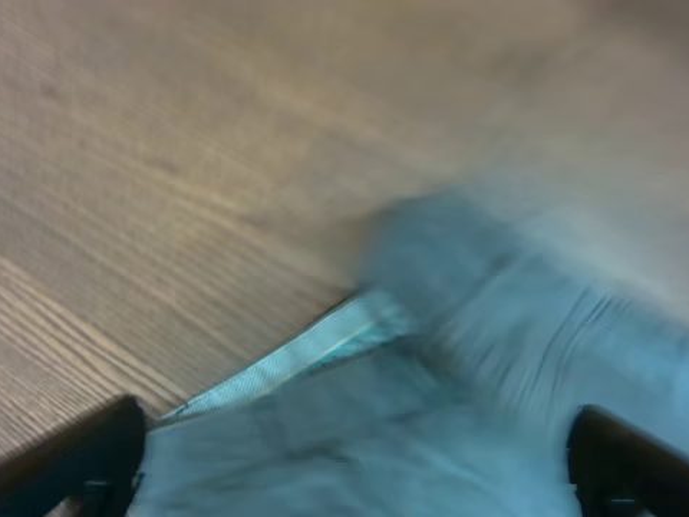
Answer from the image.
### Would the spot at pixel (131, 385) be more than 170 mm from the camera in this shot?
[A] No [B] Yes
B

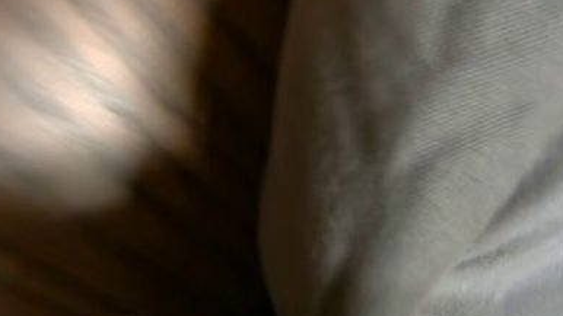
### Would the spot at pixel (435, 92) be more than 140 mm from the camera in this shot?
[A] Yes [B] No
B

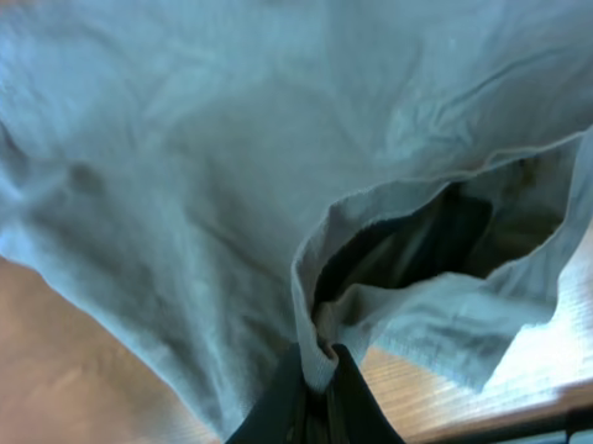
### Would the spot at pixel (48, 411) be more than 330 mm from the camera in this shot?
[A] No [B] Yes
B

